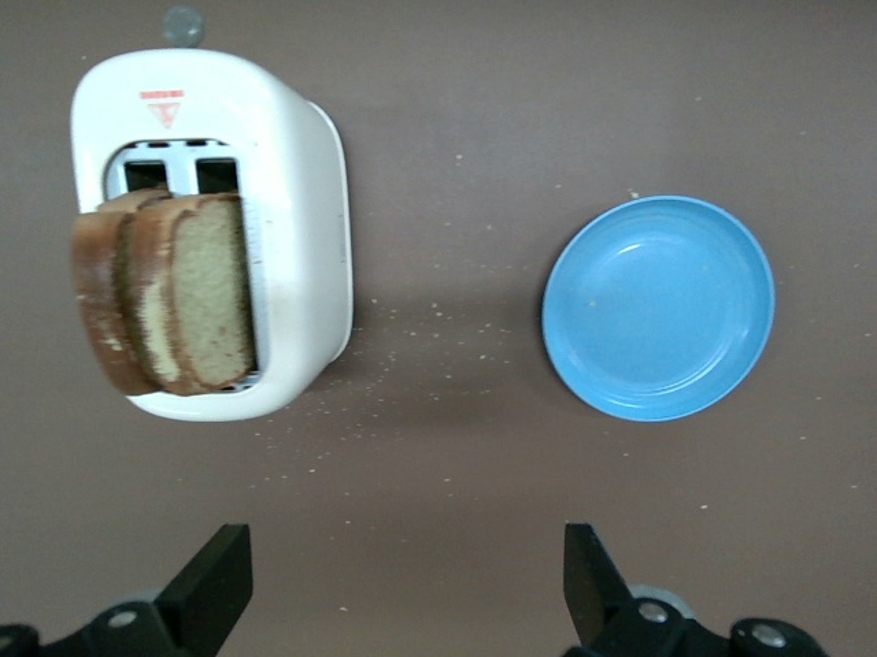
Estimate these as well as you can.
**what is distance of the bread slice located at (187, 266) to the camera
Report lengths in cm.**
26.2cm

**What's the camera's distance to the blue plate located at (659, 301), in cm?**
47.4cm

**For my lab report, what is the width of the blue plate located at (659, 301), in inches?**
7.8in

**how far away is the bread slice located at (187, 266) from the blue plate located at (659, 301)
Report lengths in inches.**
15.1in

